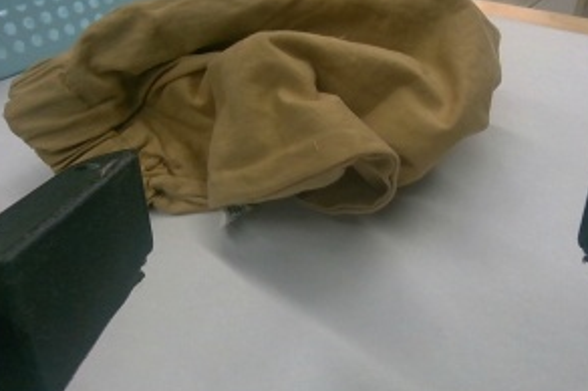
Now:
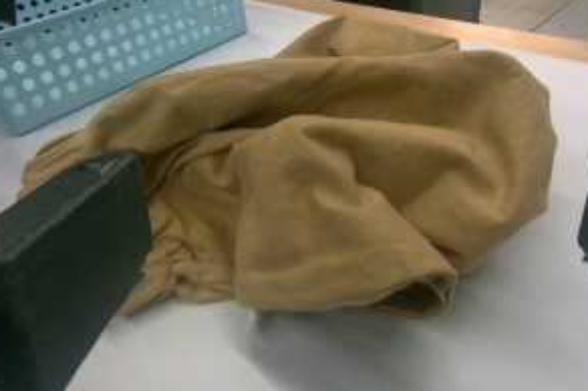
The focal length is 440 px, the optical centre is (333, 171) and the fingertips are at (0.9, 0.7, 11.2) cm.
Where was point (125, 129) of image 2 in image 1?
[108, 48]
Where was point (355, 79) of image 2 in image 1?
[320, 6]
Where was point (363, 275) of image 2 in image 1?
[317, 156]
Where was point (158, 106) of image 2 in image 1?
[139, 25]
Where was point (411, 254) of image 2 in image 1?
[359, 137]
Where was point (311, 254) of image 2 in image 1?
[274, 148]
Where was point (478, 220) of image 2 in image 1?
[424, 128]
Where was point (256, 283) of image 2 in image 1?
[226, 180]
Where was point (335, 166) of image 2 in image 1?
[297, 69]
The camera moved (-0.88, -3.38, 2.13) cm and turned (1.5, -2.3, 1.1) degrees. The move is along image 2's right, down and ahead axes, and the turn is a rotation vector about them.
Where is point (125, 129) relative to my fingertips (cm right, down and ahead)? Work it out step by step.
Match in image 1: (108, 48)
Lens distortion: small
Without the rotation = (108, 48) rotated by (-1.5, 2.3, -1.1) degrees = (129, 67)
Shift in y = 67 - 129 = -62 px
Pixels from centre = 67 - 171 = -104 px
Depth = (focal length · move down - pixels from centre · move ahead) / shift = (440 · (-3.38) - (-104) · 2.13) / (-62) = (-1487.2 - (-221.52)) / (-62) = -1265.68 / (-62) = 20.4 cm
Right of the camera = (x - centre x) · depth / focal length = (125 - 333) · 20.4 / 440 = -9.6 cm
Down from the camera = (y - centre y) · depth / focal length = (129 - 171) · 20.4 / 440 = -1.9 cm
From the fingertips = (right, down, depth) - fingertips = (-9.6, -1.9, 20.4) - (0.9, 0.7, 11.2) = (-10.5, -2.6, 9.2) cm
Would the fingertips close on that exact spot? no
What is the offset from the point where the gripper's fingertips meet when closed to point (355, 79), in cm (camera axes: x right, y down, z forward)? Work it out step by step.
Match in image 1: (320, 6)
Lens distortion: small
Without the rotation = (320, 6) rotated by (-1.5, 2.3, -1.1) degrees = (335, 19)
Shift in y = 19 - 79 = -60 px
Pixels from centre = 19 - 171 = -152 px
Depth = (focal length · move down - pixels from centre · move ahead) / shift = (440 · (-3.38) - (-152) · 2.13) / (-60) = (-1487.2 - (-323.76)) / (-60) = -1163.44 / (-60) = 19.4 cm
Right of the camera = (x - centre x) · depth / focal length = (355 - 333) · 19.4 / 440 = 1.0 cm
Down from the camera = (y - centre y) · depth / focal length = (79 - 171) · 19.4 / 440 = -4.1 cm
From the fingertips = (right, down, depth) - fingertips = (1.0, -4.1, 19.4) - (0.9, 0.7, 11.2) = (0.1, -4.8, 8.2) cm
Would the fingertips close on that exact spot? no
